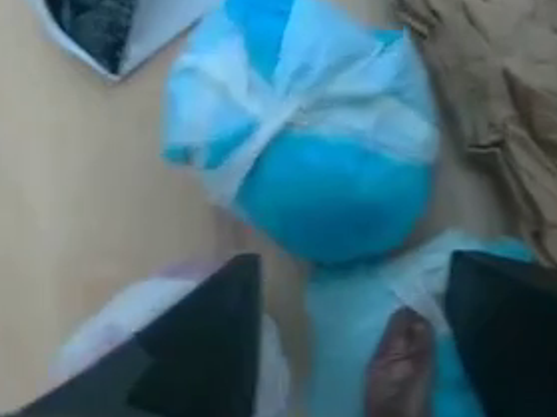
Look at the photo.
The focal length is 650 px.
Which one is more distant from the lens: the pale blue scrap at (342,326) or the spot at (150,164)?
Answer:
Checking the pale blue scrap at (342,326) against the spot at (150,164), the farther from the camera turns out to be the spot at (150,164).
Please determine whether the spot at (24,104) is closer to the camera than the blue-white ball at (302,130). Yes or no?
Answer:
no
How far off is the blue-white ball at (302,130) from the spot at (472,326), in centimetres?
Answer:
The distance from the spot at (472,326) to the blue-white ball at (302,130) is 4.0 cm.
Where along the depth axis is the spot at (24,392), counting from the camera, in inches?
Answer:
The spot at (24,392) has a depth from the camera of 5.5 in.
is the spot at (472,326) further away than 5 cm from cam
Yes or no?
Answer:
yes
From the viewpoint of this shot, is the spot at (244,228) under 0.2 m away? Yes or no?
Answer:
yes
